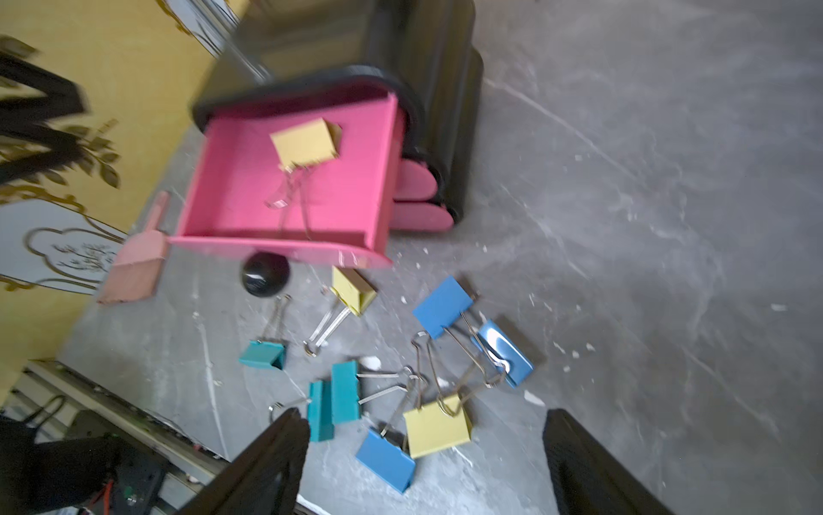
Q: Longest visible extent of the blue clip at (438, 312)?
1) 10.2 cm 2) 5.0 cm 3) 14.5 cm 4) 7.1 cm
A: 2)
Q: I'd like the distance from the camera to the pink brush at (130, 285).
1) 88.6 cm 2) 46.5 cm 3) 12.8 cm 4) 24.4 cm
A: 2)
Q: Estimate how far from the lens the pale yellow folding binder clip at (352, 290) is.
1) 14.6 cm 2) 6.9 cm 3) 3.3 cm 4) 31.0 cm
A: 4)
